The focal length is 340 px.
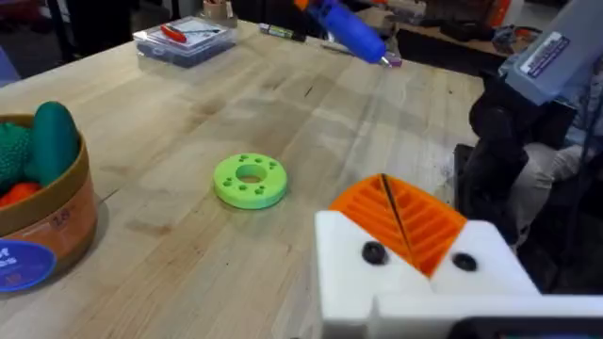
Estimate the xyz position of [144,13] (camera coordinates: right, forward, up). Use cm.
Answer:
(-102.0, 226.8, 105.4)

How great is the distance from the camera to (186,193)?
401mm

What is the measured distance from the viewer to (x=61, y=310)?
27.6 centimetres

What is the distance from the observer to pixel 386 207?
139 mm

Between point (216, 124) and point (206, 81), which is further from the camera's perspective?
point (206, 81)

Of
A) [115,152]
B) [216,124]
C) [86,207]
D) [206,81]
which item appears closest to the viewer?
[86,207]

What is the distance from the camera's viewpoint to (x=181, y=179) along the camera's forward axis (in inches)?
16.53

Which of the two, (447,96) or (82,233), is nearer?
(82,233)

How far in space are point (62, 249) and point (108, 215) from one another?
0.08m

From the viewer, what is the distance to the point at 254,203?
0.39 metres

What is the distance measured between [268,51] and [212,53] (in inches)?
5.57

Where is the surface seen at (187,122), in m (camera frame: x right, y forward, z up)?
(-0.169, 0.523, 0.076)

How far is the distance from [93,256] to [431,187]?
407 millimetres

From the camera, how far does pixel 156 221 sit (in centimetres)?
36.2

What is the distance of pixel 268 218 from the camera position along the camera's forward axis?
1.266 ft

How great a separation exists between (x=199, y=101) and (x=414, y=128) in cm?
37.3

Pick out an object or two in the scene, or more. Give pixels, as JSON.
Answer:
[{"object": "white block", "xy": [415, 274]}]

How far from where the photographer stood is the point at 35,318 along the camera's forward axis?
269 millimetres
